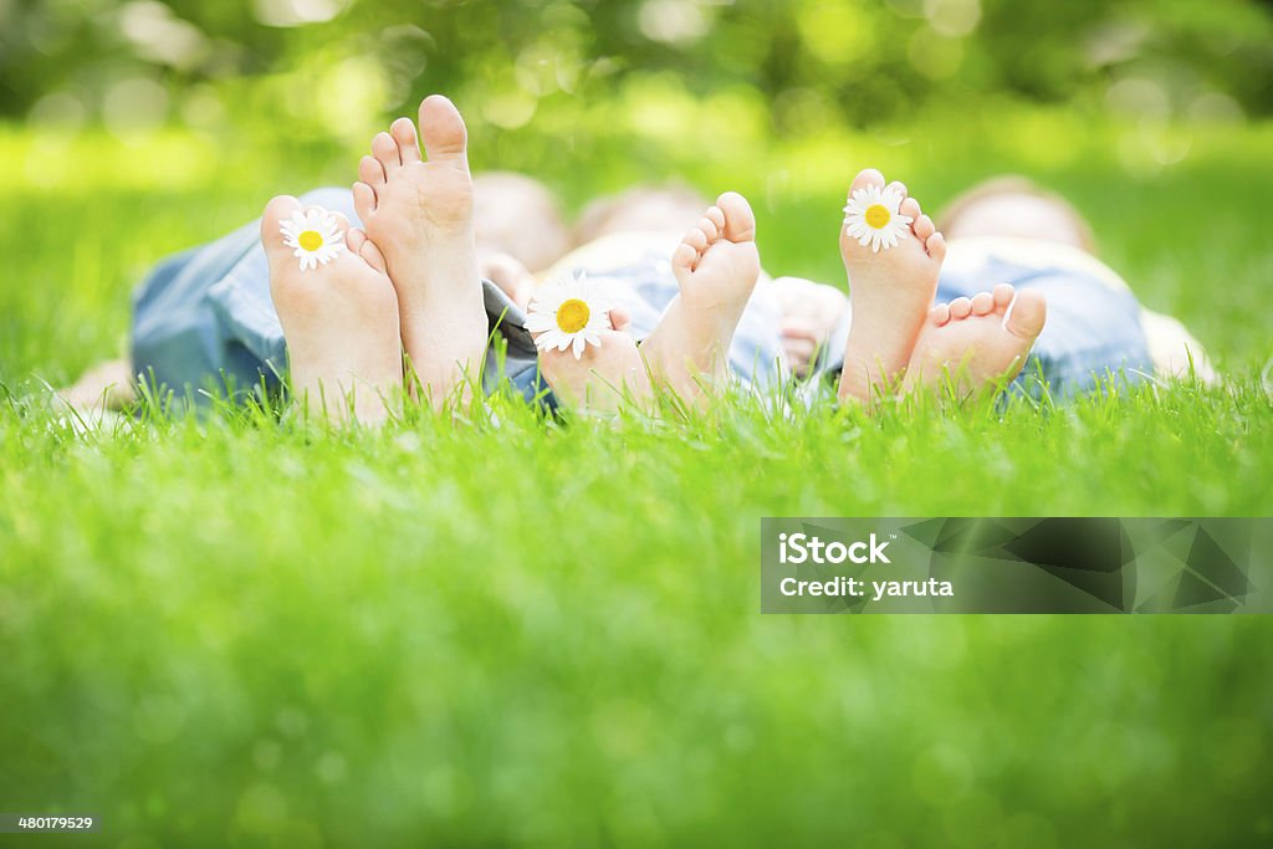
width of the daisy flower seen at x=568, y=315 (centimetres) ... 5.0
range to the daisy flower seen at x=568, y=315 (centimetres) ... 113.6
